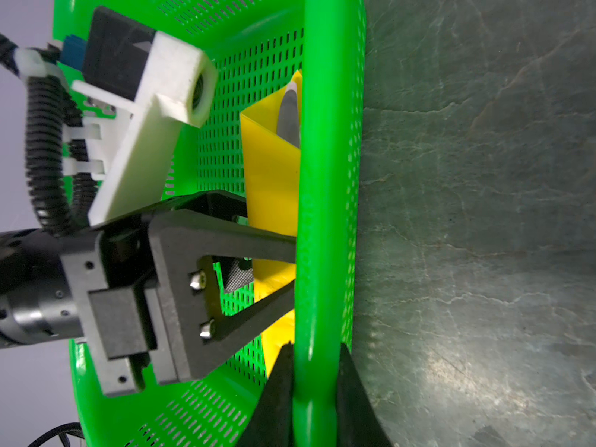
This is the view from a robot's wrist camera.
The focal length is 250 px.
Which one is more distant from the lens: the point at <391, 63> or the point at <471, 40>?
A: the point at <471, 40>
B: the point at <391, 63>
B
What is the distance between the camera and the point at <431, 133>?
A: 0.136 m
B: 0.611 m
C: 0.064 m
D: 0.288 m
A
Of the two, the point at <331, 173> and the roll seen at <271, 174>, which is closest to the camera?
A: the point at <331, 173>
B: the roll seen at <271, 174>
A
